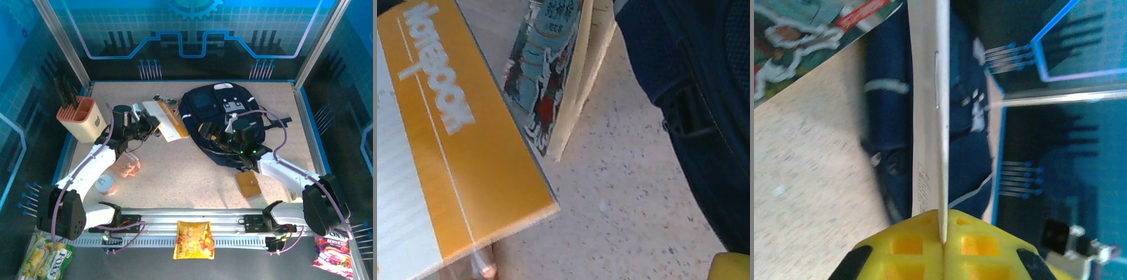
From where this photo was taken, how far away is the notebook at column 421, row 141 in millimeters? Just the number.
208

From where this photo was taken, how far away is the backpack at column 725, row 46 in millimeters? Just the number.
162

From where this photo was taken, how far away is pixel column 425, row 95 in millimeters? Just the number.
222

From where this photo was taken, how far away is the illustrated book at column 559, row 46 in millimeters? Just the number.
381

